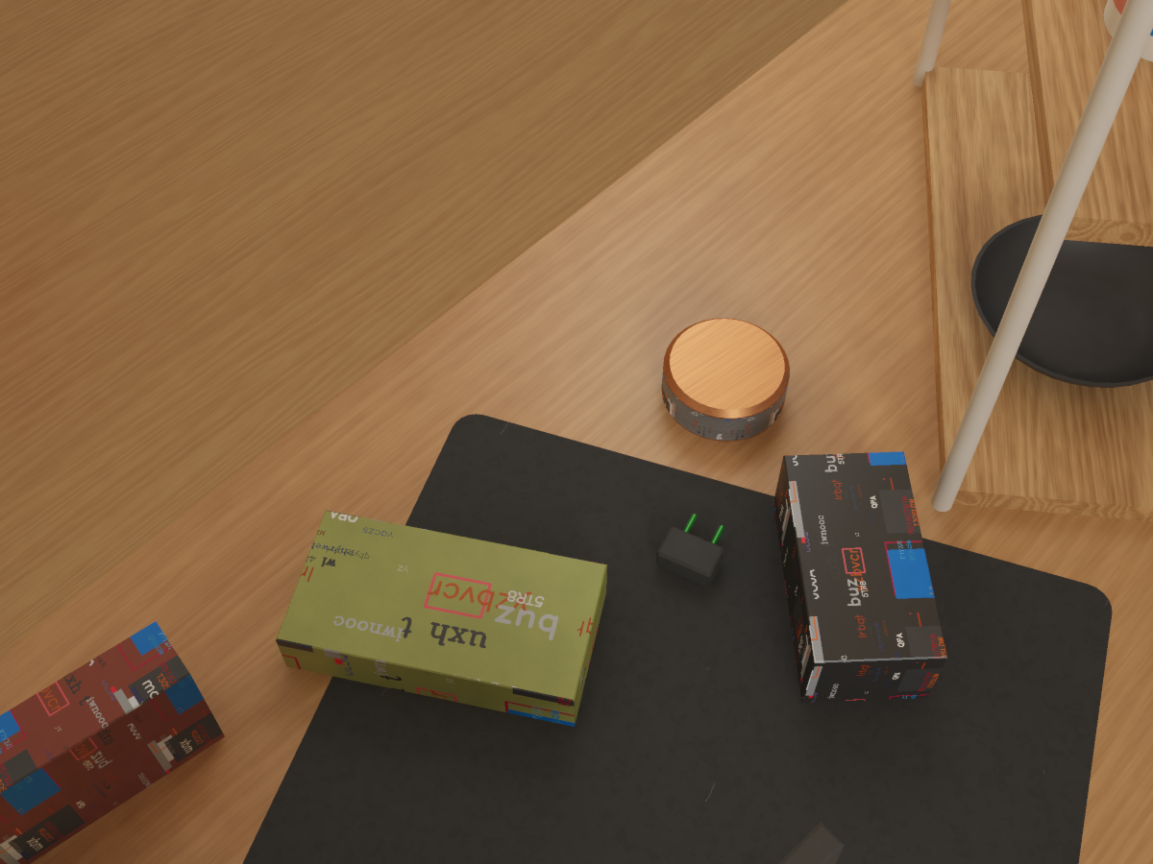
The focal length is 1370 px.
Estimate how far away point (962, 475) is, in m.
0.860
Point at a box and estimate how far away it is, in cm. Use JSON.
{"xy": [856, 578], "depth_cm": 80.2}
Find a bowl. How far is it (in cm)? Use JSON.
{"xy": [1074, 307], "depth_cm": 96.5}
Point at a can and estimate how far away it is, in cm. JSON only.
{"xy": [724, 379], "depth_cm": 91.2}
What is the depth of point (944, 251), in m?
1.002
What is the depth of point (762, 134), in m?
1.095
